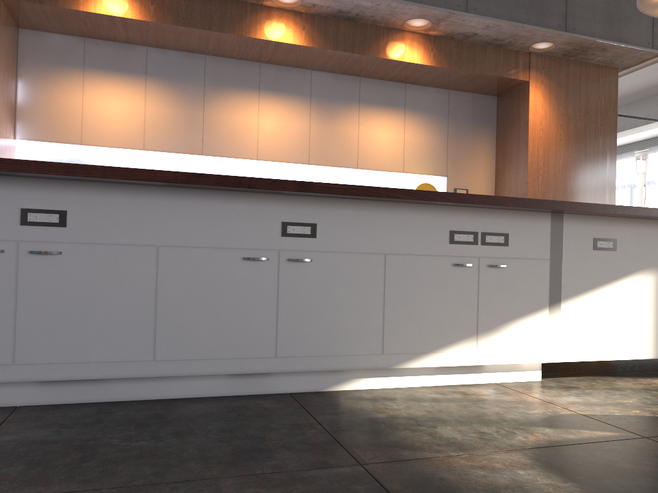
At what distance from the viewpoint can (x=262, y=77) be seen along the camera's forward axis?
5.21 m

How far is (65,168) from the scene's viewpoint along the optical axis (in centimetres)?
217

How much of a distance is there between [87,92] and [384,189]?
3.34m

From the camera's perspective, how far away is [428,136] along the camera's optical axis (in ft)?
18.9

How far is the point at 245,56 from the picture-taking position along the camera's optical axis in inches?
199

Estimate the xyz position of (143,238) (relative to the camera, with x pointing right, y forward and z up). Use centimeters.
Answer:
(-87, 237, 9)

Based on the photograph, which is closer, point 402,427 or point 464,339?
point 402,427

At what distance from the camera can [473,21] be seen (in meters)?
4.86

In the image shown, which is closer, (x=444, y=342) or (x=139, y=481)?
(x=139, y=481)

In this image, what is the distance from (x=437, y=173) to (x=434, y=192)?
319 cm

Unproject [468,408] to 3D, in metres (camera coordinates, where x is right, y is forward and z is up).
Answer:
(0.49, 2.43, -0.64)

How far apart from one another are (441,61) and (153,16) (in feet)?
8.15

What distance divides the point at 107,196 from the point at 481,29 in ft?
12.7

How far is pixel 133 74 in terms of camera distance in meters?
4.84

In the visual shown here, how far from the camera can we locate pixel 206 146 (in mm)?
5042

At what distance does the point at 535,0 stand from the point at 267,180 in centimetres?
372

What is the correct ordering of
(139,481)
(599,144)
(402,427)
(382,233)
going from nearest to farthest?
(139,481) < (402,427) < (382,233) < (599,144)

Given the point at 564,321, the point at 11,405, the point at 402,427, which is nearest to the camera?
the point at 402,427

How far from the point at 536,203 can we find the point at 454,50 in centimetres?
289

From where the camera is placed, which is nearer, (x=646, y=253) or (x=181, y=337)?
(x=181, y=337)

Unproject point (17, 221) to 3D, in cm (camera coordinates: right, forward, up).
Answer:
(-131, 222, 15)

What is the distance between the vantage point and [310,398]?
2.54 meters

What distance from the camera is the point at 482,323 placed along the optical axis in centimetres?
291
